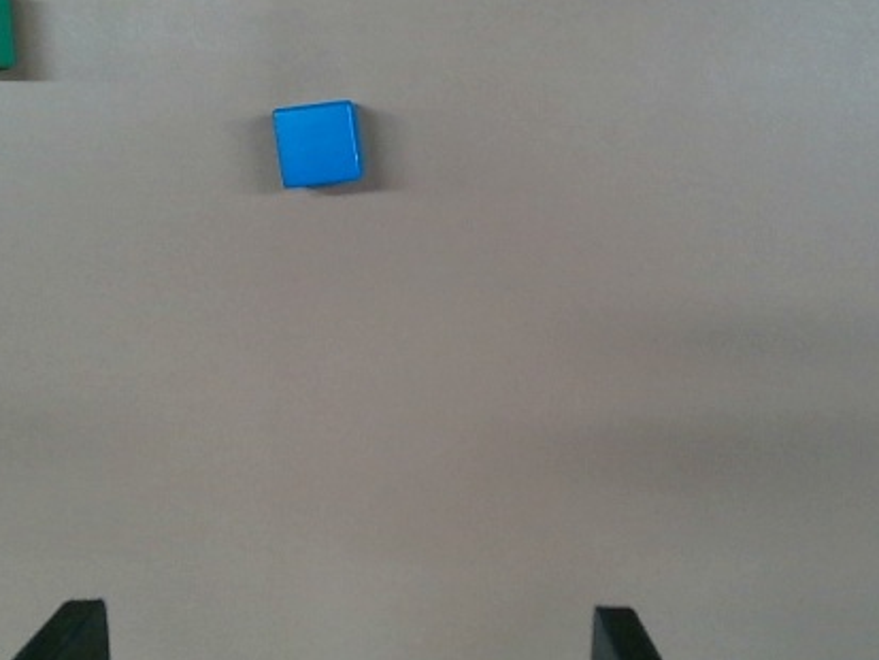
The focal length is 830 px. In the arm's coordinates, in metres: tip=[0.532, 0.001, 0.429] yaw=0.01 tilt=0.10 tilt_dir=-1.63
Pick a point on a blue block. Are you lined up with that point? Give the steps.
Blue block: pixel (316, 135)
Going straight down, the gripper lands at: (396, 276)
Gap right in the picture ≈ -0.048 m
Gap up in the picture ≈ 0.098 m
Picture right, in the arm's axes = (cos(yaw), sin(yaw)) = (cos(0.01), sin(0.01)) = (1.000, 0.010)
Picture up, in the arm's axes = (-sin(yaw), cos(yaw)) = (-0.010, 1.000)
Move = gap right × picture right + gap up × picture up = -0.048 × (1.000, 0.010) + 0.098 × (-0.010, 1.000) = (-0.049, 0.098) m
New position = tip + move = (0.532, 0.001) + (-0.049, 0.098) = (0.483, 0.099) m
Length of the move = √((-0.049)² + 0.098²) = 0.110 m
Lined up (within 0.02 m)? 0.110 ≥ 0.02, so no
